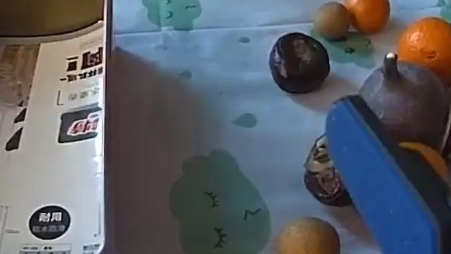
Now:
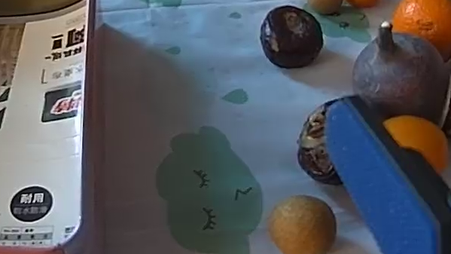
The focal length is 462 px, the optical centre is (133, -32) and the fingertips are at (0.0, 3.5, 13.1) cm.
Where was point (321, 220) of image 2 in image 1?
[325, 240]
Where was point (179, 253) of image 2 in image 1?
out of view
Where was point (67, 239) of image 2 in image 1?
out of view
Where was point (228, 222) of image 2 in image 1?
[238, 241]
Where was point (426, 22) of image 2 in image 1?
[429, 51]
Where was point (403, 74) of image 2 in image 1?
[406, 102]
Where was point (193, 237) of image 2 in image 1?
out of view
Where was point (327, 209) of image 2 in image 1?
[331, 229]
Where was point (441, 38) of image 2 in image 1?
[443, 66]
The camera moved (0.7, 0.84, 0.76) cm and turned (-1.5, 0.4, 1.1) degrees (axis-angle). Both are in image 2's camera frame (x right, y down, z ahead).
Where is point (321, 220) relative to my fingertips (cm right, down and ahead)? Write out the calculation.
In image 1: (325, 240)
Lens distortion: too large to triangulate
Depth ~ 13.7 cm
Right of the camera ~ 6.7 cm
Down from the camera ~ 9.0 cm
Offset = (right, down, depth) - fingertips = (6.7, 9.0, 13.7) - (0.0, 3.5, 13.1) = (6.7, 5.5, 0.6) cm
Between the fingers? no
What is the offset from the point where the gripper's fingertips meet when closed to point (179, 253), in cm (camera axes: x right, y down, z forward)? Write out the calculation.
In image 1: out of view, so can't triangulate
Depth ~ 15.1 cm
Right of the camera ~ 1.7 cm
Down from the camera ~ 10.8 cm
Offset = (right, down, depth) - fingertips = (1.7, 10.8, 15.1) - (0.0, 3.5, 13.1) = (1.7, 7.3, 2.0) cm
Between the fingers? no
